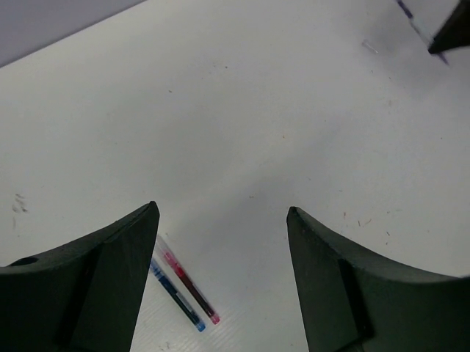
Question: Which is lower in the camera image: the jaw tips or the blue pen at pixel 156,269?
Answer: The blue pen at pixel 156,269.

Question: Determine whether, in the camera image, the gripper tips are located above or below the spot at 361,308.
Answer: Above.

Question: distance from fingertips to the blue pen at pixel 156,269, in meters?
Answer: 0.261 m.

